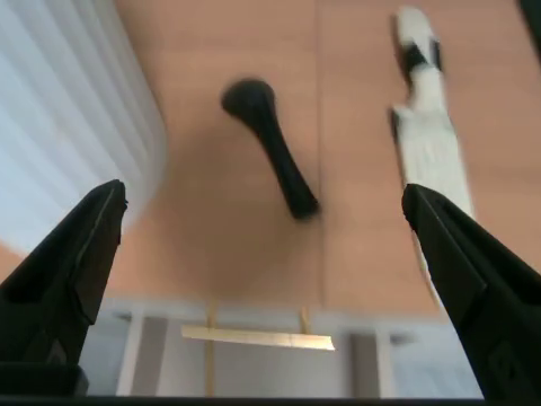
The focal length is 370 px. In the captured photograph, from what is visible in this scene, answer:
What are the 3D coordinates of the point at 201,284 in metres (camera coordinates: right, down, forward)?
(-0.046, 0.054, 0.244)

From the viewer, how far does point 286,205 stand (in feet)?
0.894

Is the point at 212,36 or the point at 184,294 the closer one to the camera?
the point at 184,294

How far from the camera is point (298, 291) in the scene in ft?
0.801

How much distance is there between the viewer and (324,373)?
0.580m

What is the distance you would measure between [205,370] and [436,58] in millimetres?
530

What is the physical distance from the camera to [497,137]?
309mm

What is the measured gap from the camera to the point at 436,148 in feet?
0.942

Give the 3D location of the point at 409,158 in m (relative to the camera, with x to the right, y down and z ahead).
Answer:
(0.102, -0.033, 0.282)

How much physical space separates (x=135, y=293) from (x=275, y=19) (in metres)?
0.299

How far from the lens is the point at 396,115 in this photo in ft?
1.005

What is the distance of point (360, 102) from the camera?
324 millimetres

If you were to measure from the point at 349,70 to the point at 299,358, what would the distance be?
1.452ft

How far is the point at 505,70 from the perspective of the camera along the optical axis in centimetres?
34.5

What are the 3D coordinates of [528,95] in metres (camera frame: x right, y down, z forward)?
(0.218, -0.092, 0.331)

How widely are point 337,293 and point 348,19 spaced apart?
0.930 feet

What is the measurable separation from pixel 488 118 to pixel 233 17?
256 millimetres

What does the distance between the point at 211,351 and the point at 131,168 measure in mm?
444

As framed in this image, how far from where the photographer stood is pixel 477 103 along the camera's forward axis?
0.326 m

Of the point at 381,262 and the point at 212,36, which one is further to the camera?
the point at 212,36
